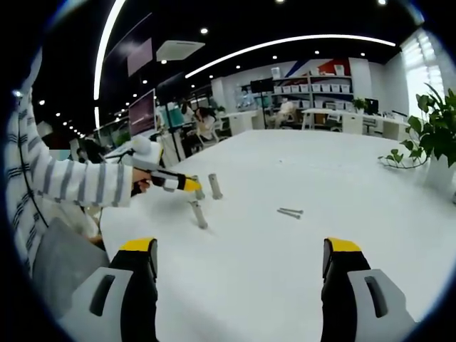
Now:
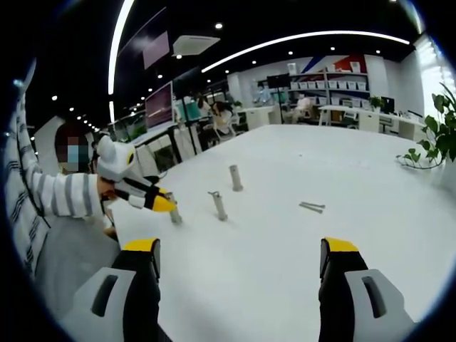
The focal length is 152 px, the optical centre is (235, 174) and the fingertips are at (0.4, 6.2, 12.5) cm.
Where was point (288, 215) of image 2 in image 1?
[266, 222]
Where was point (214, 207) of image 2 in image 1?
[193, 216]
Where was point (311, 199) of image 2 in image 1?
[289, 205]
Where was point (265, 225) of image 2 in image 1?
[243, 232]
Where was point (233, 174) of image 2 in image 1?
[212, 183]
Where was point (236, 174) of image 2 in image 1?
[215, 183]
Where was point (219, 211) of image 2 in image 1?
[198, 219]
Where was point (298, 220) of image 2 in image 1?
[277, 227]
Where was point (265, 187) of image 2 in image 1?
[244, 194]
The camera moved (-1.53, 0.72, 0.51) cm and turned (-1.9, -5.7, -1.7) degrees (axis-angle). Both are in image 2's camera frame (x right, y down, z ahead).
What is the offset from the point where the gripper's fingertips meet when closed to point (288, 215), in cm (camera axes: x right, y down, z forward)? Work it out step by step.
In image 1: (266, 222)
Lens distortion: small
Without the rotation = (266, 222) rotated by (1.9, 5.7, 1.7) degrees = (280, 219)
Parallax in x = 280 - 288 = -8 px, too small to triangulate
Estimated depth ≈ 27.0 cm
Right of the camera ≈ 10.1 cm
Down from the camera ≈ 7.9 cm
From the fingertips = (right, down, depth) - fingertips = (10.1, 7.9, 27.0) - (0.4, 6.2, 12.5) = (9.7, 1.7, 14.5) cm
Would the fingertips close on that exact spot? no
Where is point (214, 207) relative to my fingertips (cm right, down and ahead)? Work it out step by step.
In image 1: (193, 216)
Lens distortion: small
Without the rotation = (193, 216) rotated by (1.9, 5.7, 1.7) degrees = (208, 209)
Parallax in x = 208 - 214 = -6 px, too small to triangulate
Estimated depth ≈ 34.0 cm
Right of the camera ≈ -4.9 cm
Down from the camera ≈ 7.7 cm
From the fingertips = (right, down, depth) - fingertips = (-4.9, 7.7, 34.0) - (0.4, 6.2, 12.5) = (-5.3, 1.5, 21.5) cm
Would the fingertips close on that exact spot? no
